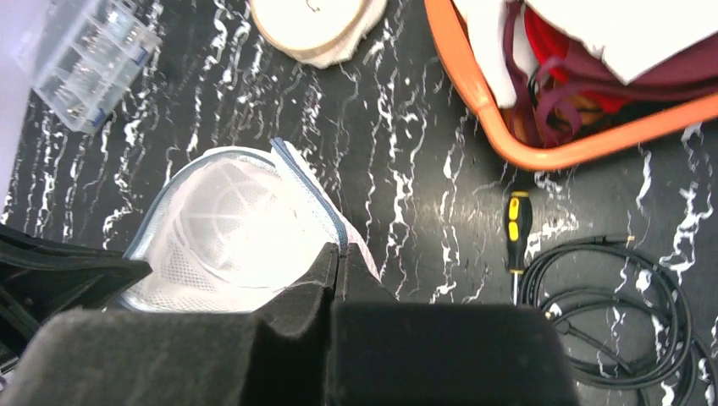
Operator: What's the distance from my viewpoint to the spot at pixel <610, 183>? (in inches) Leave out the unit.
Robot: 14.9
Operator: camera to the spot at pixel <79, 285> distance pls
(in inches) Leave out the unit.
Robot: 10.5
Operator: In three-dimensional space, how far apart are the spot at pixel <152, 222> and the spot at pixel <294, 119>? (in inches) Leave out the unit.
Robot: 9.8
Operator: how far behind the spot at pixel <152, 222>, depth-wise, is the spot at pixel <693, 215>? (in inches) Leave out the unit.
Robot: 2.3
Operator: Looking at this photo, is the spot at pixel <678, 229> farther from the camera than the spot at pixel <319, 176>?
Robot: Nope.
